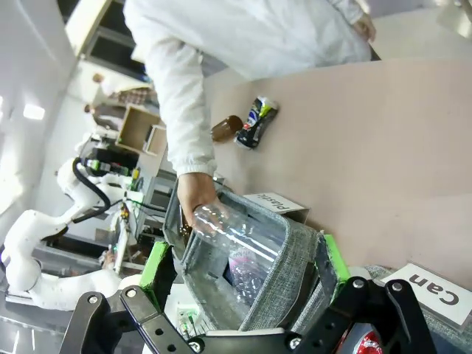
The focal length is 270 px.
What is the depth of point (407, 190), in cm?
31.1
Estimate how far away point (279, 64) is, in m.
0.63
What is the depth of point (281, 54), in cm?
59.0
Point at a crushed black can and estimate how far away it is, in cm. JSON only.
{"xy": [264, 110], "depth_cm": 61.9}
